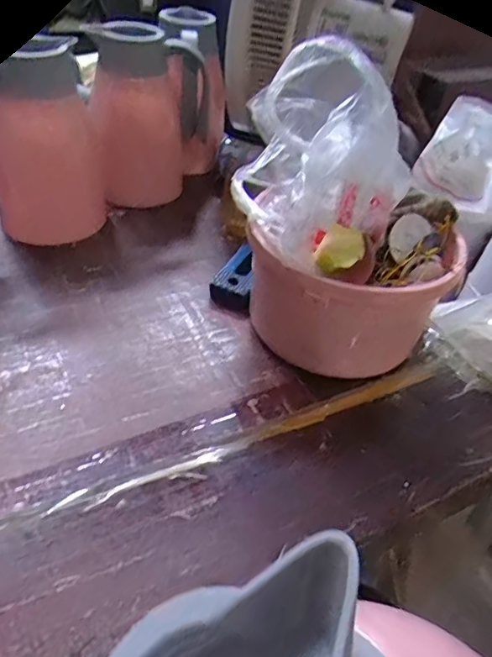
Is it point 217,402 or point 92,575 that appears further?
point 217,402

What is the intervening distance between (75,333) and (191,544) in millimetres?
272

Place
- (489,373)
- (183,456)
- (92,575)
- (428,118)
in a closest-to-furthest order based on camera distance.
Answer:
(92,575) → (183,456) → (489,373) → (428,118)

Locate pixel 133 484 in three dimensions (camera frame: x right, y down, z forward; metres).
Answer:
(-0.095, 0.132, 0.439)

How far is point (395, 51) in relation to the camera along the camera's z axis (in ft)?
2.74

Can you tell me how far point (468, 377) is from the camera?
1.913ft

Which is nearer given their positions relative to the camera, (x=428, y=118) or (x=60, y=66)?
(x=60, y=66)

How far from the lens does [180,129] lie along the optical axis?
78.1 centimetres

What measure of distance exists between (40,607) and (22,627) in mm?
15

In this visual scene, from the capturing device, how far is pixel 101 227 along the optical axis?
2.385 feet

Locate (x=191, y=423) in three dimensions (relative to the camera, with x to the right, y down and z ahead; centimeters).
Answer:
(-5.2, 9.1, 49.3)

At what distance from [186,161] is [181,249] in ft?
0.61

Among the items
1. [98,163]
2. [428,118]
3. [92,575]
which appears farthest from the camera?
[428,118]

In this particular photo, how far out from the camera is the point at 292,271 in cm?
46.7

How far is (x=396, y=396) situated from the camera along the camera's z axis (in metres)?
0.55

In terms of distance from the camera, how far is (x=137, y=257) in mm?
691

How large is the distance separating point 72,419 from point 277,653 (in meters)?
0.38

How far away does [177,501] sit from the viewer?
0.43 meters

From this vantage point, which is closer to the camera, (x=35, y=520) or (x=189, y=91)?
(x=35, y=520)

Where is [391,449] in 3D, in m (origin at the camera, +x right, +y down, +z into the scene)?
(0.139, 0.115, 0.493)

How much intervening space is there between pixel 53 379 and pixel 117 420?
0.08 meters

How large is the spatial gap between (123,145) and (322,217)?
404 mm

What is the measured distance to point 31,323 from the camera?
0.57 metres
